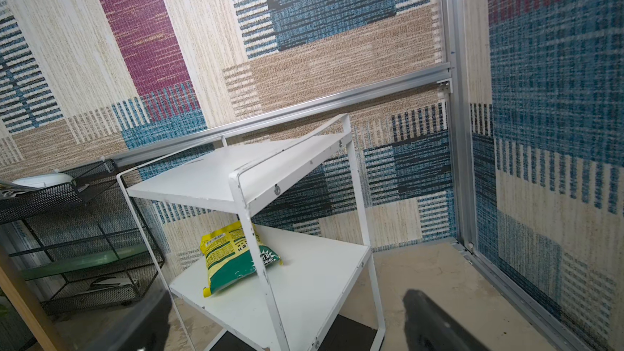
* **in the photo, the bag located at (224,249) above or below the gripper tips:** above
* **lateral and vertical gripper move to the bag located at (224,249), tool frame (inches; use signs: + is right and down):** [-4, 9]
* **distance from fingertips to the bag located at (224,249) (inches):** 14
